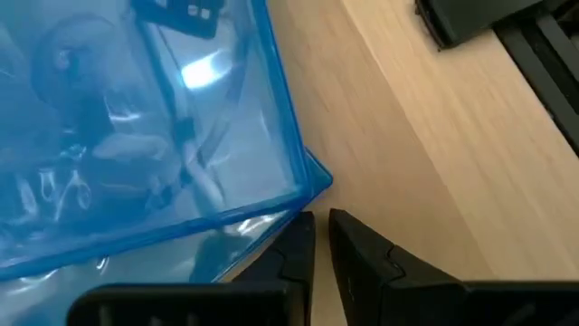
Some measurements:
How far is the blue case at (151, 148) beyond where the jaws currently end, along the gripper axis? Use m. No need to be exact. 0.01 m
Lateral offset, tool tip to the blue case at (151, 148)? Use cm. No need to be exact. Left: 6 cm
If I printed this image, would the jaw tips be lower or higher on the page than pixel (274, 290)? Higher
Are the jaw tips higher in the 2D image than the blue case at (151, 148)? No
